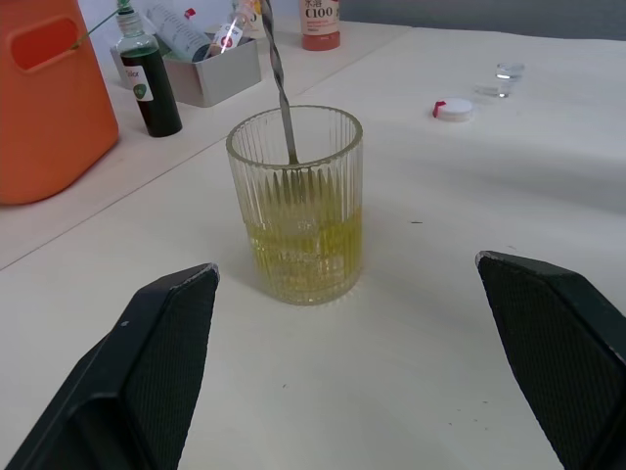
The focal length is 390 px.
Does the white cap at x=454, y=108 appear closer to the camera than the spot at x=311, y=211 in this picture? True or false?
false
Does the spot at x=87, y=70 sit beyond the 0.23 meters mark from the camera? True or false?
true
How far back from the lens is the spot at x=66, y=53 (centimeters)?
approx. 32.3 centimeters
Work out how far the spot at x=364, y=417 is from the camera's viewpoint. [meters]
approx. 0.173 meters
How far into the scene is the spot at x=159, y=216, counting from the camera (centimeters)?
approx. 31.2 centimeters
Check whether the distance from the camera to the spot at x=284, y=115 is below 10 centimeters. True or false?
false
